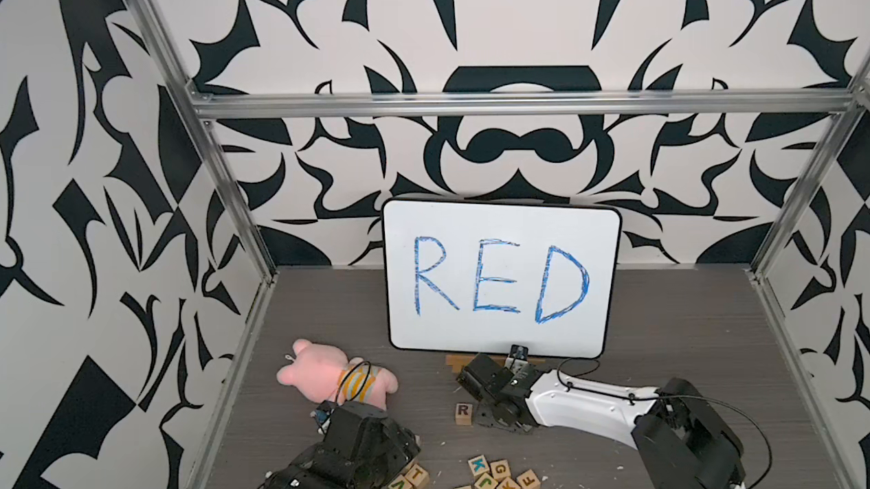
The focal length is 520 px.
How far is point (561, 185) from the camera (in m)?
1.108
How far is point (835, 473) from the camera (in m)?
0.929
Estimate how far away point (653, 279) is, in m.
1.244
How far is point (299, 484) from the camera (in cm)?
56.0
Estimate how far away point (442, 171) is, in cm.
107.6
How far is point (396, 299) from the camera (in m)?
0.975
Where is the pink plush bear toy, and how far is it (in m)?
(317, 368), 0.957 m
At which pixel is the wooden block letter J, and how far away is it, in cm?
(485, 484), 87.7 cm
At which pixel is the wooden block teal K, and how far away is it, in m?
(478, 464), 0.898 m
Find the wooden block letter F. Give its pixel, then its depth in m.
(528, 481), 0.878 m
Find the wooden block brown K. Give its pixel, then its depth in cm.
(508, 487), 87.2 cm
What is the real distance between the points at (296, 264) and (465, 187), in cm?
46.7
